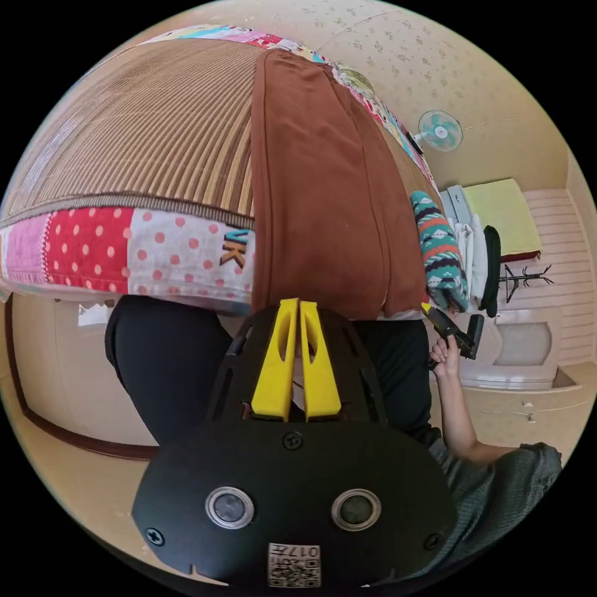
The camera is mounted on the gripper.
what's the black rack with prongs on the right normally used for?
It's normally used for hanging up coats, hats or bags.
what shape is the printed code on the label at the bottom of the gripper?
square
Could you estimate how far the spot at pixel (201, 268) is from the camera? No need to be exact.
The camera sees the spot at pixel (201, 268) at a depth of 6 inches.
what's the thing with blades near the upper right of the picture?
an electric fan
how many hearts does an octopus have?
An octopus has three hearts.
